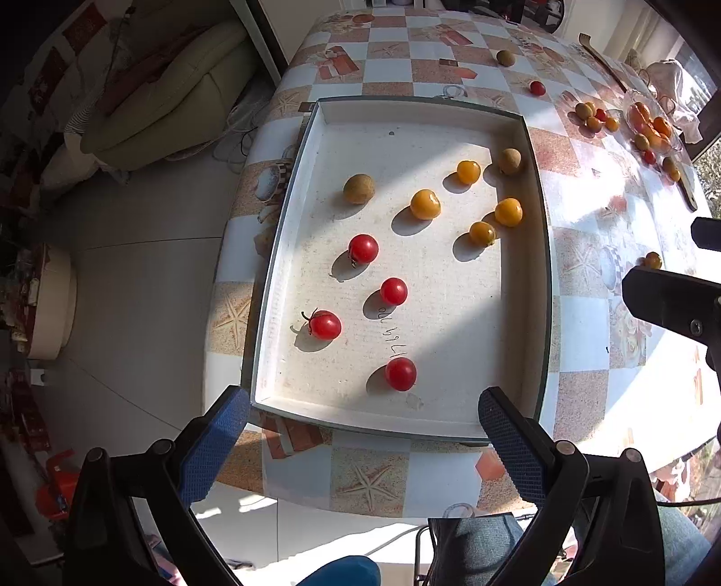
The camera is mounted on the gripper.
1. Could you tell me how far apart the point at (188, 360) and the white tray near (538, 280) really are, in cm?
~106.1 centimetres.
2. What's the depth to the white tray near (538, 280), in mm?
~187 millimetres.
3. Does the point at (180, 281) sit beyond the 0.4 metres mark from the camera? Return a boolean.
True
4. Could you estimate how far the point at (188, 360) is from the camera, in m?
~0.870 metres.
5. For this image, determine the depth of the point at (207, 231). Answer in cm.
~93.3 centimetres.
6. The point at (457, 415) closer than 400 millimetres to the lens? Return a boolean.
True
